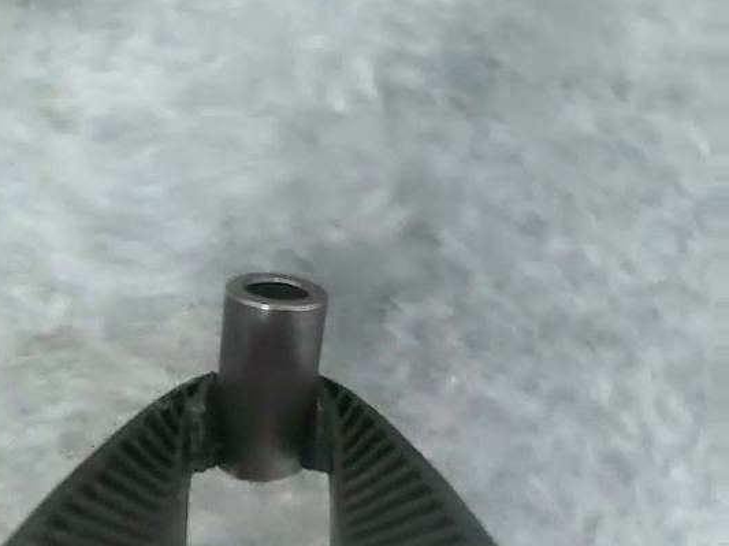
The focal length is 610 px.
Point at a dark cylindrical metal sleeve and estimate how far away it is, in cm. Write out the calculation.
Location: (274, 311)
Edges: (259, 481), (278, 274)
Apparent size = sqrt((278 - 259)**2 + (481 - 274)**2) = 208 px
Actual size ~ 4.0 cm
Depth = focal length * actual size / apparent size = 610 * 4.0 / 208 = 11.7 cm
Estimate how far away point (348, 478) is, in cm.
9.9
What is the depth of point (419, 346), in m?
0.140
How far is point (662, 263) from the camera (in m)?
0.141
